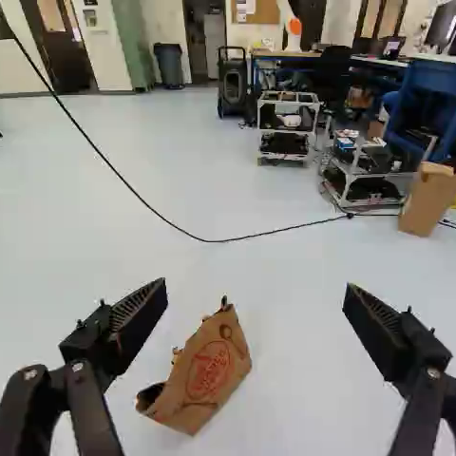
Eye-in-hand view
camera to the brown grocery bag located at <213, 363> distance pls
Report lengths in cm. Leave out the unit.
76.0
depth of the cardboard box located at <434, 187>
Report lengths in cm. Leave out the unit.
147.6
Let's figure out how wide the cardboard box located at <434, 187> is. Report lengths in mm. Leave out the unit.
254
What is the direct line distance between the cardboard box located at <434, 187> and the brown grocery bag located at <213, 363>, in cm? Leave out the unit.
168.4
